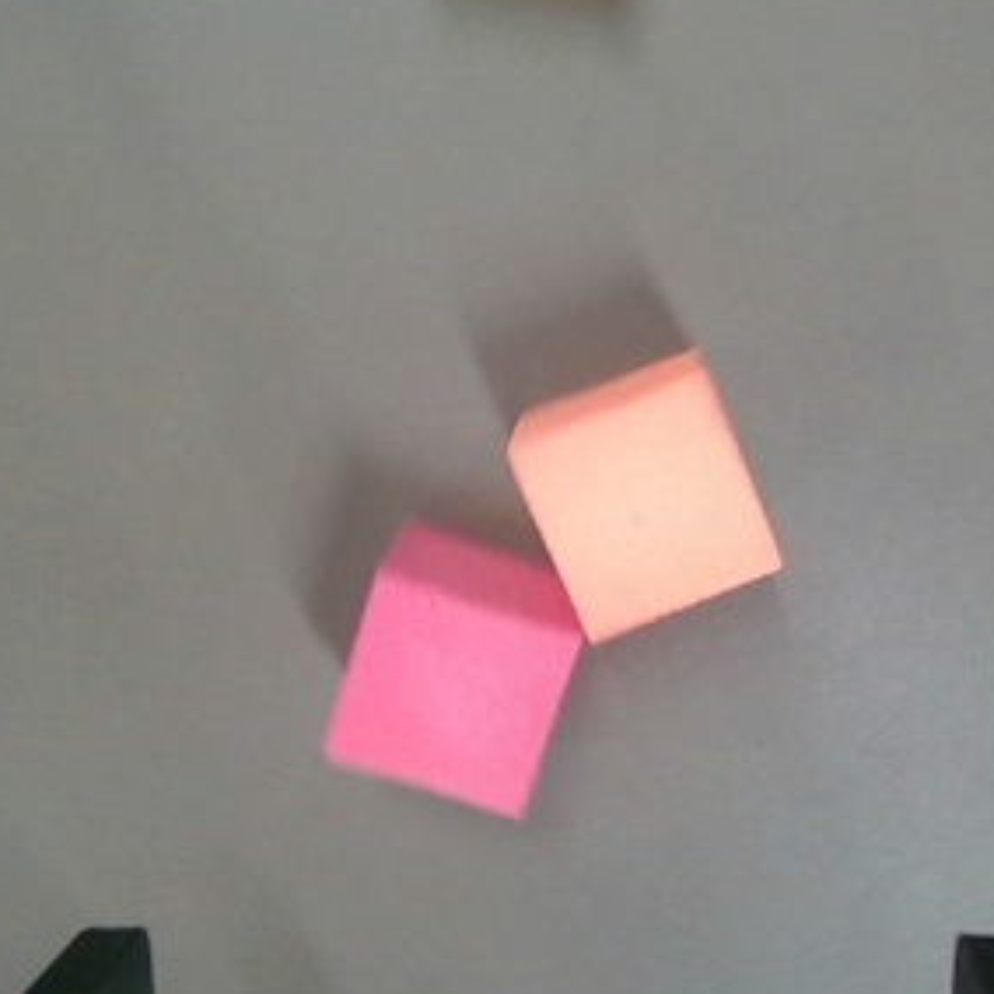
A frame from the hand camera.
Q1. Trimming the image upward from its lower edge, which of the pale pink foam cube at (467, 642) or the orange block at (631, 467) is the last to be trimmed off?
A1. The orange block

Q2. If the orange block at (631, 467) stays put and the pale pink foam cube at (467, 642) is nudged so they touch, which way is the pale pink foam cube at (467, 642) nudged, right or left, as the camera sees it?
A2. Right

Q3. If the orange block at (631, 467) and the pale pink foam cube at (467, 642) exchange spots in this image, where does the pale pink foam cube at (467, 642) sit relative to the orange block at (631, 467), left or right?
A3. Right

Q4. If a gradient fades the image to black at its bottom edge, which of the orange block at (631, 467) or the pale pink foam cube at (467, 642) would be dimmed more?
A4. The pale pink foam cube

